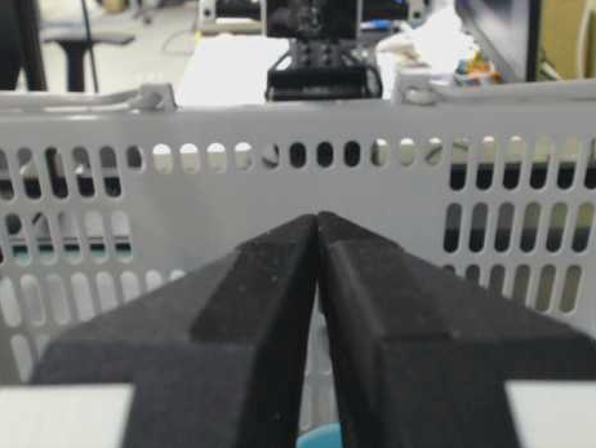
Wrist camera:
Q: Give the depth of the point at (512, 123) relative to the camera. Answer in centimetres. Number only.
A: 42.0
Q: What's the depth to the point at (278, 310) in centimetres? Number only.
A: 9.9
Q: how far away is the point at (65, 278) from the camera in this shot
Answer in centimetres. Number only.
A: 45.6
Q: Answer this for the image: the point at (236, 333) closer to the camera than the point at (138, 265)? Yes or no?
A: Yes
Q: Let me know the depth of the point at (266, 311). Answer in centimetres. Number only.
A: 9.7
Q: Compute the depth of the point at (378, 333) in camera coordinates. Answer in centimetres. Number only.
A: 8.8
